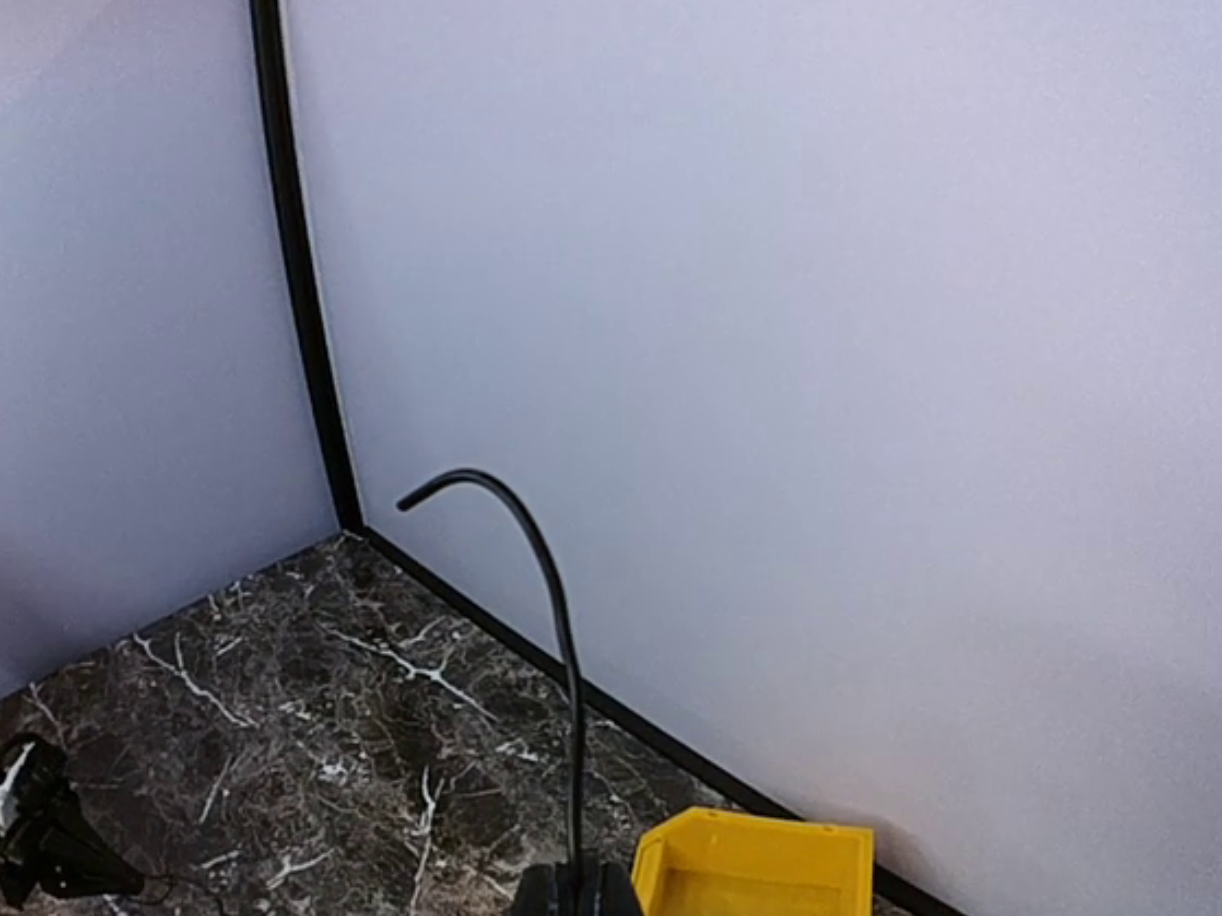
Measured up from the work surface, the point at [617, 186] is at 490 mm.
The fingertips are 455 mm off the work surface.
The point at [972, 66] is 580 mm above the work surface.
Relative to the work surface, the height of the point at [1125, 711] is 242 mm.
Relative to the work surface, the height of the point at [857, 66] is 576 mm.
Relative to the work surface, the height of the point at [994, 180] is 520 mm.
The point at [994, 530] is 322 mm above the work surface.
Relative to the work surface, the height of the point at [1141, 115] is 568 mm.
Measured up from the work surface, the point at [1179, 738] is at 241 mm.
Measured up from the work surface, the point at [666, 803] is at 0 mm.
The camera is 547 mm above the work surface.
